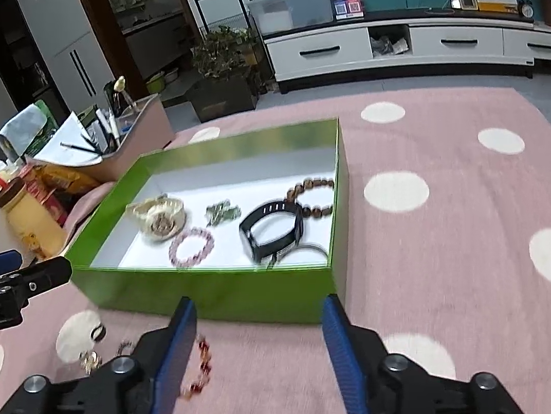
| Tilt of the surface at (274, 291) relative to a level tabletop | 90° |
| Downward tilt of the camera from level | 38° |
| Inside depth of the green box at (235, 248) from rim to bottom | 2.9 inches |
